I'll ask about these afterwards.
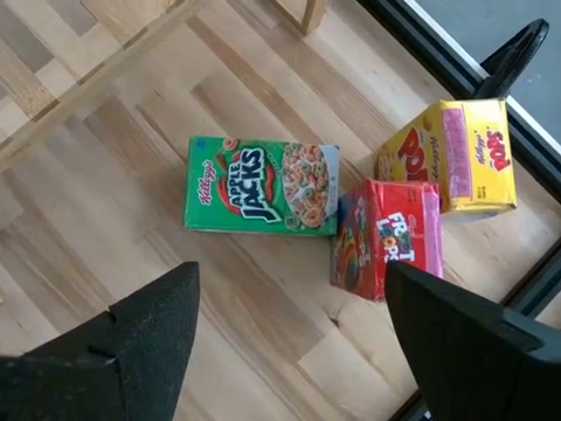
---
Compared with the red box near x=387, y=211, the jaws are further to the left in the image.
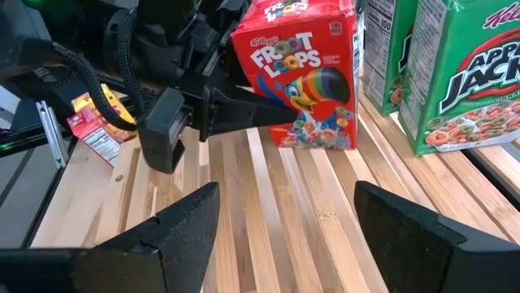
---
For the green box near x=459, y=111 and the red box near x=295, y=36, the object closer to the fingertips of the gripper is the red box.
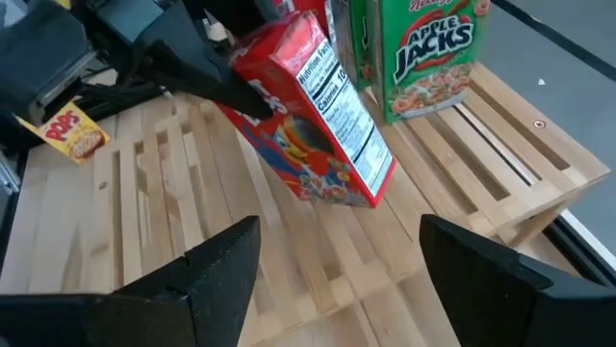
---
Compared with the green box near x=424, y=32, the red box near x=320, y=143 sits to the left in the photo.
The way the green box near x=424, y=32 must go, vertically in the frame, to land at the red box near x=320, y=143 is down.
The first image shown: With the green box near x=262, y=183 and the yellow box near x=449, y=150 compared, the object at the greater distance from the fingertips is the green box.
